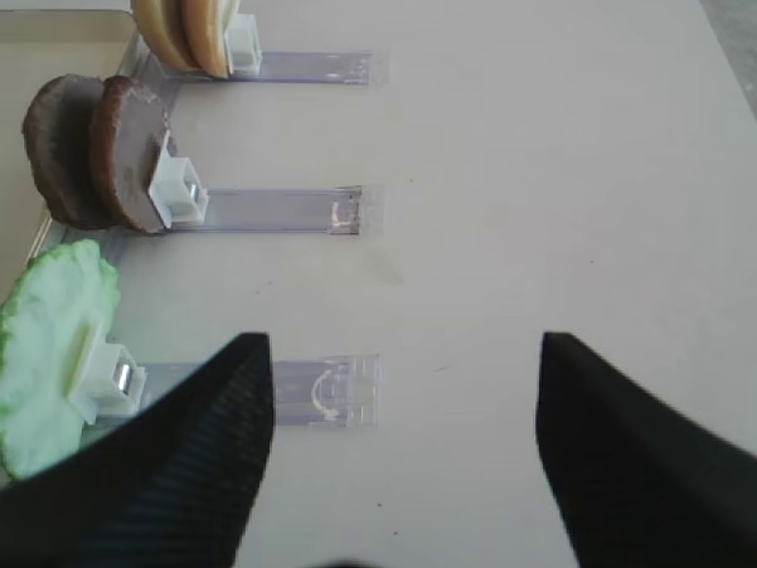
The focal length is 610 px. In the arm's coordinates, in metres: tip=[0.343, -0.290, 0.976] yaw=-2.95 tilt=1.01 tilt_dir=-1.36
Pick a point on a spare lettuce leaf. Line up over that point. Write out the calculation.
Spare lettuce leaf: at (54, 343)
Spot straight below the gripper: (407, 548)
Gap right in the picture ≈ -0.136 m
Gap up in the picture ≈ 0.059 m
Picture right, in the arm's axes = (cos(yaw), sin(yaw)) = (cos(-2.95), sin(-2.95)) = (-0.982, -0.190)
Picture up, in the arm's axes = (-sin(yaw), cos(yaw)) = (0.190, -0.982)
Move = gap right * picture right + gap up * picture up = -0.136 * (-0.982, -0.190) + 0.059 * (0.190, -0.982) = (0.145, -0.032) m
New position = tip + move = (0.343, -0.290) + (0.145, -0.032) = (0.488, -0.322) m
Length of the move = sqrt(0.145^2 + (-0.032)^2) = 0.148 m
Already lined up (within 0.02 m)? 0.148 >= 0.02, so no
